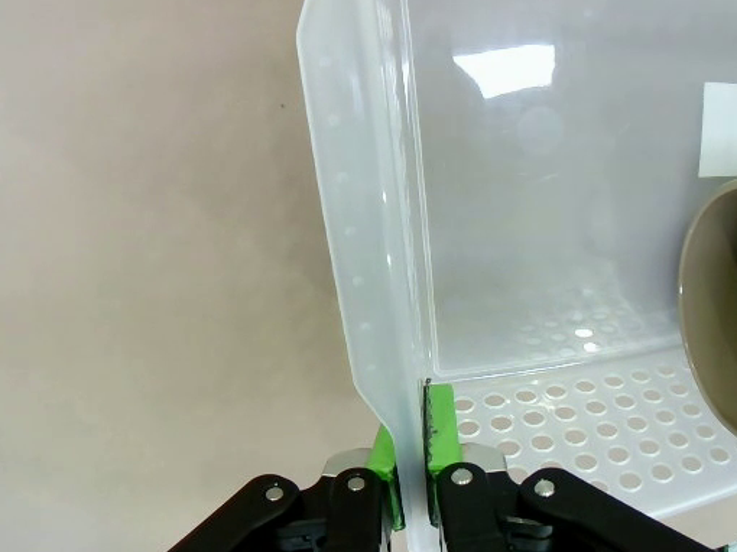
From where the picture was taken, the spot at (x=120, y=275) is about 18.5cm away.
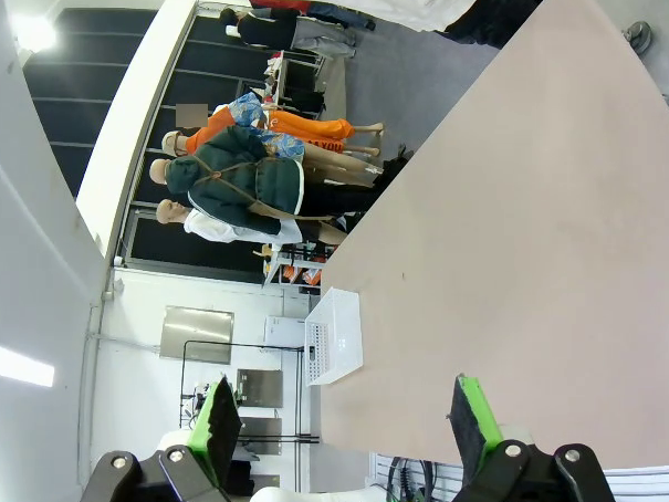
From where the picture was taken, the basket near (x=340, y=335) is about 99.0cm away.
